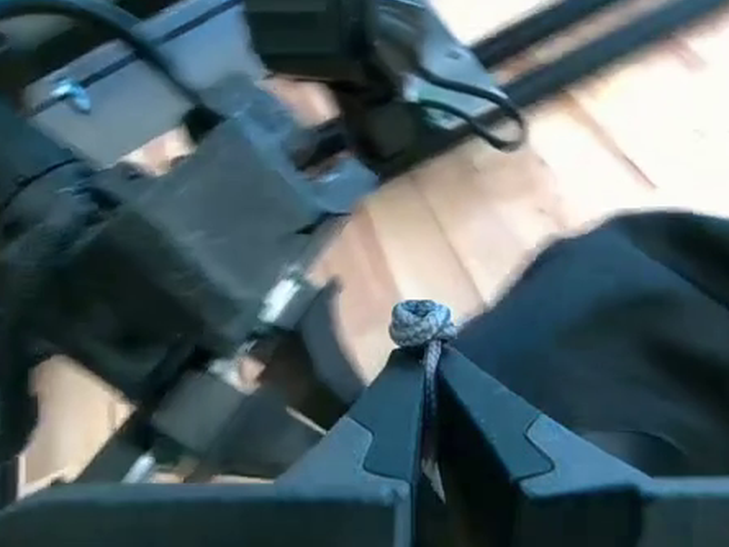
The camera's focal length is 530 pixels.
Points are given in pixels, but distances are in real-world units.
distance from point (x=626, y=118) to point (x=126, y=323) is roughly 35.8 centimeters
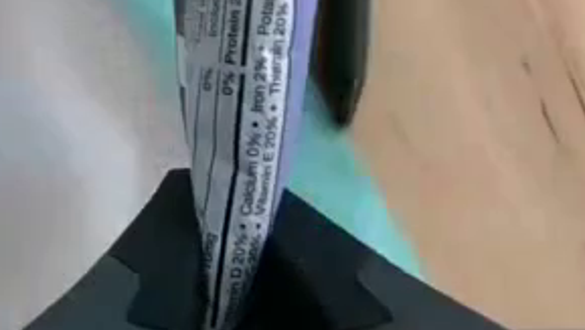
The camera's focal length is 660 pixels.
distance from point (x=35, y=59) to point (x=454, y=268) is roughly 10.8 centimeters
